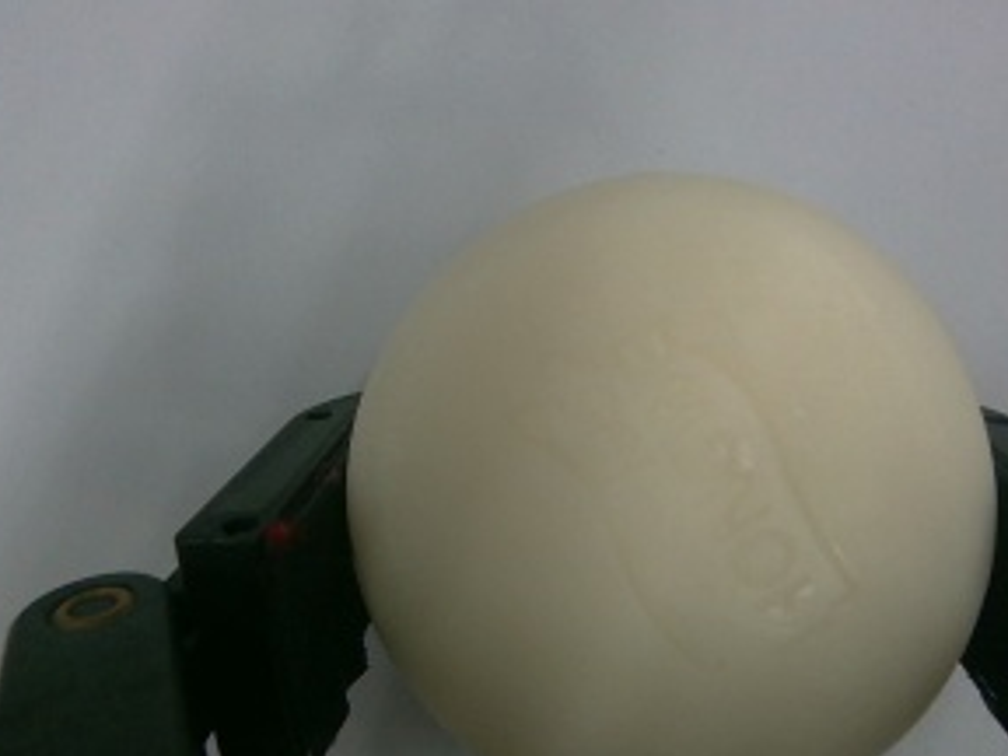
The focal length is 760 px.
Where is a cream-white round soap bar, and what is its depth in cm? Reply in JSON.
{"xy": [673, 481], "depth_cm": 6.3}
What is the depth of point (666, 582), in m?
0.062
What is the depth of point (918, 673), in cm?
6.4
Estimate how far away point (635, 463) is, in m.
0.063
